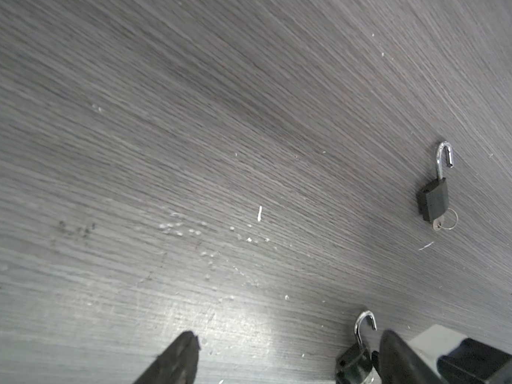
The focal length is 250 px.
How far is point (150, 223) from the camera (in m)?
0.143
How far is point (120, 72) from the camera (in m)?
0.124
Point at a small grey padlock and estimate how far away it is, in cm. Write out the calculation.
Position in the image: (433, 198)
Edges: (430, 222), (439, 143)
Size in pixels = √((439 - 430)² + (222 - 143)²) = 80 px
Physical size ≈ 7.1 cm
Distance = focal length × physical size / size in pixels = 250 × 7.1 / 80 = 22.2 cm
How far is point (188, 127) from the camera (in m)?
0.142
